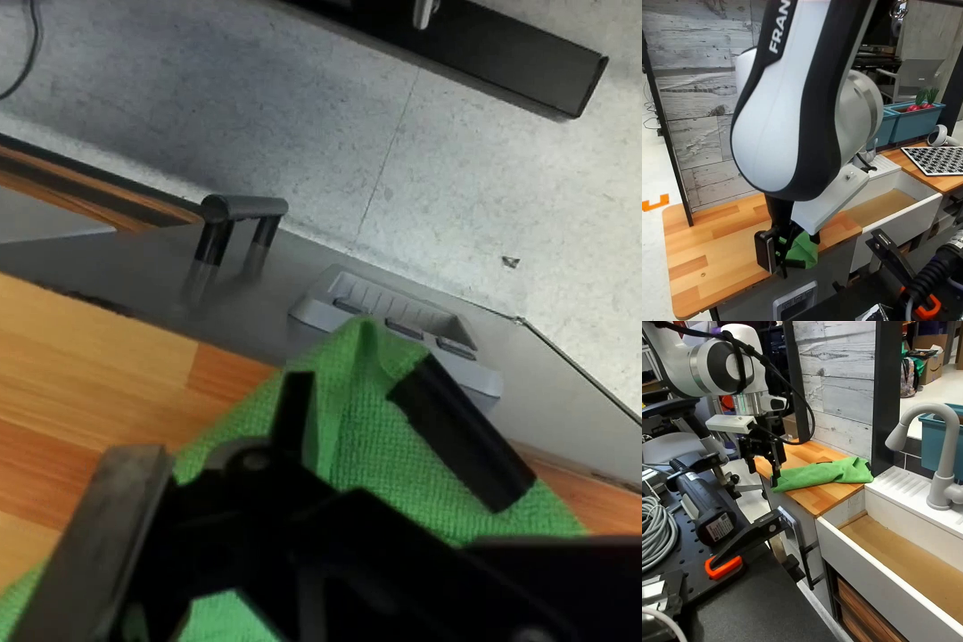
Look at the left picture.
Looking at the picture, what's the actual width of the black strip seen at (463,436)? Roughly is fine.
18 millimetres

How long is it, the black strip seen at (463,436)? Roughly is fine.
49 millimetres

Find the depth of the black strip seen at (463,436). Roughly is fine.
192 millimetres

